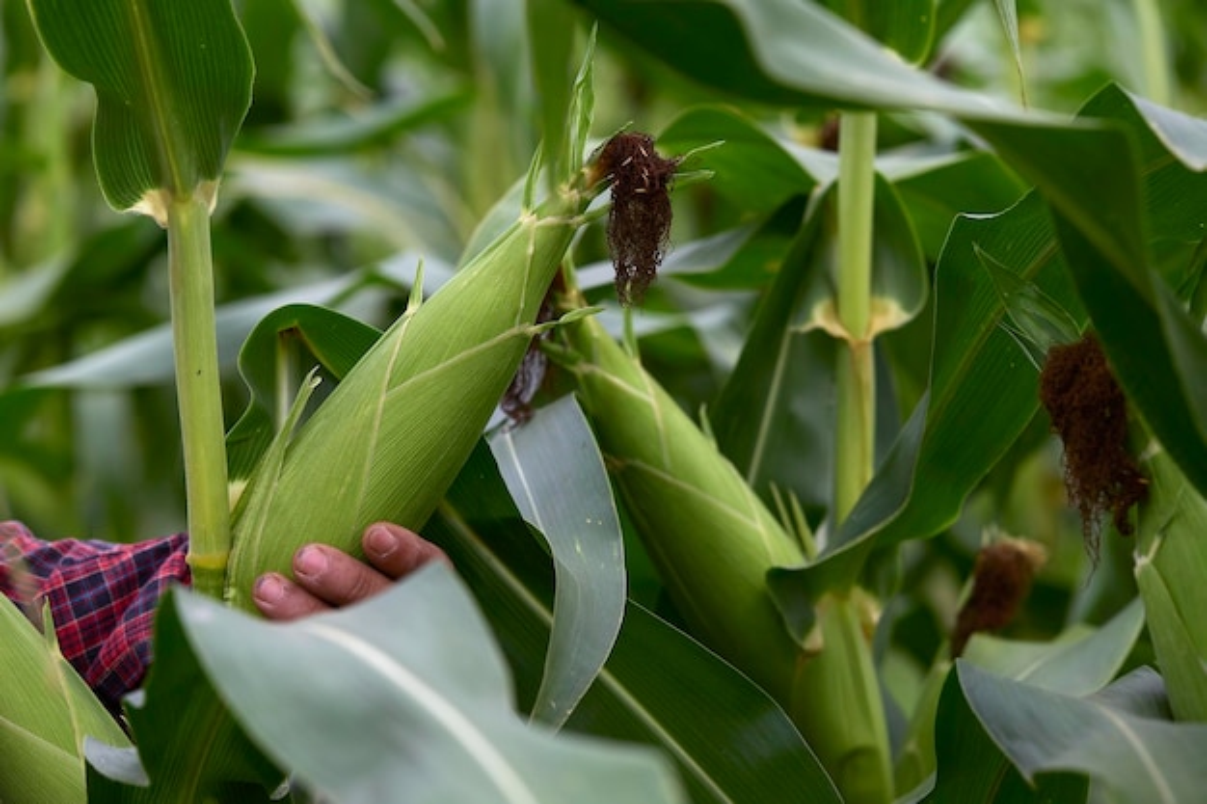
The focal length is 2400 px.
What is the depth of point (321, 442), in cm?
97.8
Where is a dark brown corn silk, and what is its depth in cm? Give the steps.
Location: (1092, 436)
Edges: (1071, 344), (1096, 558)
Size in the image = √((1096 − 1071)² + (558 − 344)²) = 215 px
Real size ≈ 8.5 cm
Distance = focal length × real size / size in the image = 2400 × 8.5 / 215 = 94.9 cm
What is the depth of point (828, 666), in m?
1.161
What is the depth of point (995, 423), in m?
1.120
